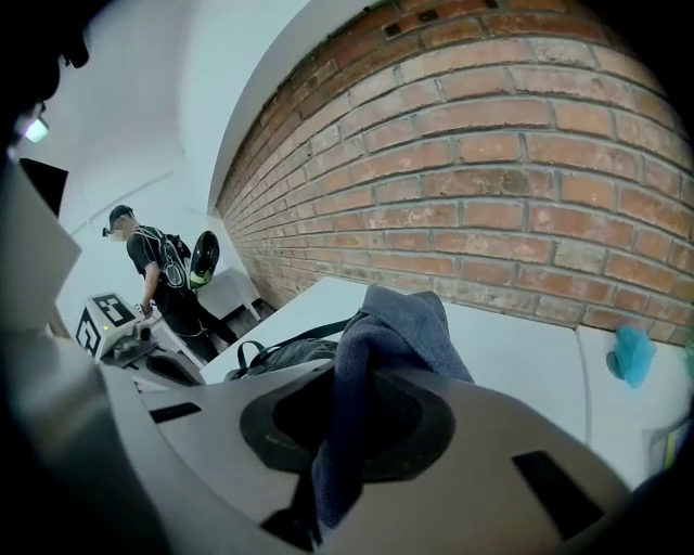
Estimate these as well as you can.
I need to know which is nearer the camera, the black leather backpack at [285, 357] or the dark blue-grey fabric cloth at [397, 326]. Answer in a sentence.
Comparing the black leather backpack at [285, 357] and the dark blue-grey fabric cloth at [397, 326], the smaller distance from the camera belongs to the dark blue-grey fabric cloth.
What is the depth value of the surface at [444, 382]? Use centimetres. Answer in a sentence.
From the viewpoint of this photo, the surface at [444, 382] is 7 centimetres away.
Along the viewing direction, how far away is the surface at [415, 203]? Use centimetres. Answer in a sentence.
Relative to the camera, the surface at [415, 203] sits at a depth of 32 centimetres.
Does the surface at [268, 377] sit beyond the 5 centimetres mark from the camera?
yes
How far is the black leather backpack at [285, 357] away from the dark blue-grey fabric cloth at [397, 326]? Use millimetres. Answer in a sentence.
The actual distance between the black leather backpack at [285, 357] and the dark blue-grey fabric cloth at [397, 326] is close to 277 millimetres.
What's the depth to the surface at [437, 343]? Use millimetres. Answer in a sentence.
The distance between the lens and the surface at [437, 343] is 97 millimetres.
